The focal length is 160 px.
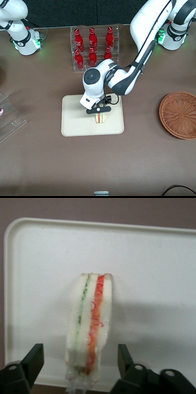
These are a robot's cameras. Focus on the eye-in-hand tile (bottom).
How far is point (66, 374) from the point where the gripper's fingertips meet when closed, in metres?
0.04

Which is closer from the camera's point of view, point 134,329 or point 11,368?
point 11,368

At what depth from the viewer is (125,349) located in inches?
5.42

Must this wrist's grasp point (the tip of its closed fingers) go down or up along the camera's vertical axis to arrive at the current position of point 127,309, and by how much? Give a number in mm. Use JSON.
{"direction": "up", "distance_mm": 33}

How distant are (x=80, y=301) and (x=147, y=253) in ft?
0.41

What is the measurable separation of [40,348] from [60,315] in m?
0.10

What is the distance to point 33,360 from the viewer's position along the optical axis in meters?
0.13

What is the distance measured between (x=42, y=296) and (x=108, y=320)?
0.12 m

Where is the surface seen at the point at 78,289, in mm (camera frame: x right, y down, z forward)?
(-27, -9, 218)

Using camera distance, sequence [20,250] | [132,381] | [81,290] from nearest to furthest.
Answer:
[132,381] < [81,290] < [20,250]

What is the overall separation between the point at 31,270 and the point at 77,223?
0.331 feet

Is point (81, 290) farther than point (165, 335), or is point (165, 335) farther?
point (165, 335)

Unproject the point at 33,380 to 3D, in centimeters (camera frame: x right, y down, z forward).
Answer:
(-5.4, 7.1, 12.9)

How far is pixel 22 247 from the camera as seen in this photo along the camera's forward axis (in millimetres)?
242

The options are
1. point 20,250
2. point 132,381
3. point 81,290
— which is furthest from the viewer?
point 20,250

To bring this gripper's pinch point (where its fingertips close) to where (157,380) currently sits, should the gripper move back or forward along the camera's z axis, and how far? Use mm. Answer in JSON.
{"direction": "back", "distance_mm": 60}

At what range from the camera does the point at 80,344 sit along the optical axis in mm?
168

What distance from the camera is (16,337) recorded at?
26.1 cm

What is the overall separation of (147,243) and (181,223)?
0.06 meters

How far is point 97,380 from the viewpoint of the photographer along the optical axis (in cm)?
16.7

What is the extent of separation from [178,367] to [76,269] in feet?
0.75

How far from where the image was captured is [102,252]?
0.24m

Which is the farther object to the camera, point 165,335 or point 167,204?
point 165,335

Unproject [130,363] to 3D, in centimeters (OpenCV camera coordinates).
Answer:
(2.4, 5.0, 11.7)

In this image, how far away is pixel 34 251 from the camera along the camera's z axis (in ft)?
0.79

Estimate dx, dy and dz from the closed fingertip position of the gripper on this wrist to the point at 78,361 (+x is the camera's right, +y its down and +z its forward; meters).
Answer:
(-0.004, 0.014, 0.003)

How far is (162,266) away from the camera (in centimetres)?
24.0
